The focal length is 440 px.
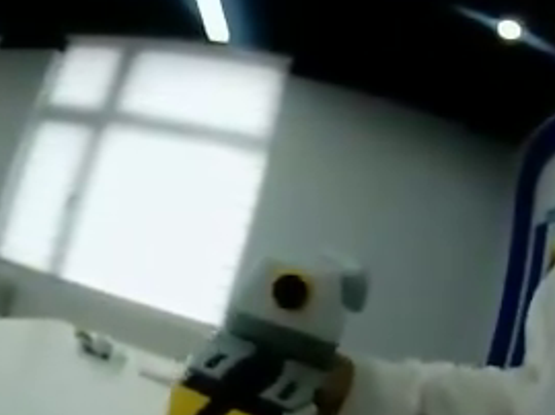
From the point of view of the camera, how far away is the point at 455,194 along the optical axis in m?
2.399

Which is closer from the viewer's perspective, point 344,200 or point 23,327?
point 23,327

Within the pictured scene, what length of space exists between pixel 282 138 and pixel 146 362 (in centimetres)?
144.0

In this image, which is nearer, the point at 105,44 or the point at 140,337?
the point at 140,337

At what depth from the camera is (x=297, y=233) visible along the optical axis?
2345mm

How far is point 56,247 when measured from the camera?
2.366 metres

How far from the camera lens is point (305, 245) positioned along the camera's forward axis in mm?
2331

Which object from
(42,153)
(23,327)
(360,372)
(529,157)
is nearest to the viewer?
(360,372)

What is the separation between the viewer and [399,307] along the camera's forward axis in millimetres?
2261

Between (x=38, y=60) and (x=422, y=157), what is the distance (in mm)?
2594

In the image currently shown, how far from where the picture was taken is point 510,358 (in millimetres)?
1864

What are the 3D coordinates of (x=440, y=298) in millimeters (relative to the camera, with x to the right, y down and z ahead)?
(929, 463, 2271)

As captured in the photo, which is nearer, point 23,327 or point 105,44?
point 23,327

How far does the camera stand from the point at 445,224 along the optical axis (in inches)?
92.88

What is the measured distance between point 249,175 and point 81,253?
3.581 feet

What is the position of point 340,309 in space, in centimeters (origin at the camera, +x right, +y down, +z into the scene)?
(4.2, 6.5, 27.8)

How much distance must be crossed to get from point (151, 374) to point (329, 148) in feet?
5.168

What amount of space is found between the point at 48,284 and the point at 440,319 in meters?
2.307

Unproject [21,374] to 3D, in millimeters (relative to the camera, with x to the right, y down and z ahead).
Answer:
(-658, 428, 924)

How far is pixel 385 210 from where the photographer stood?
7.791 feet

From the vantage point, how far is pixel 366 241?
233.6 centimetres

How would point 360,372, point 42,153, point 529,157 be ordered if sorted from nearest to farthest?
point 360,372
point 529,157
point 42,153

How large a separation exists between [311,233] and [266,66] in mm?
1057
